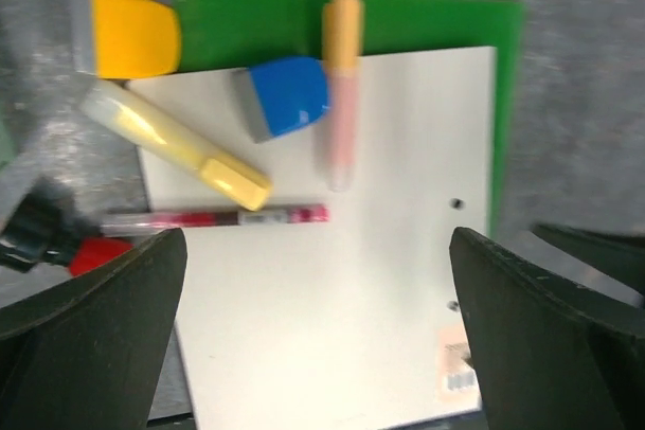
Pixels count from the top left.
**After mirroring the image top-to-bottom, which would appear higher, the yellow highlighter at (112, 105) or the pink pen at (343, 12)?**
the yellow highlighter

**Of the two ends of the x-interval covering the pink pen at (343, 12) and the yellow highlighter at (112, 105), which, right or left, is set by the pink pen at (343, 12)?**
right

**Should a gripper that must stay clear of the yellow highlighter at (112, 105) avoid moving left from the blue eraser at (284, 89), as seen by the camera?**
yes

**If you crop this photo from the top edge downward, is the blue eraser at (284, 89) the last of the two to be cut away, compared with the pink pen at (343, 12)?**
yes

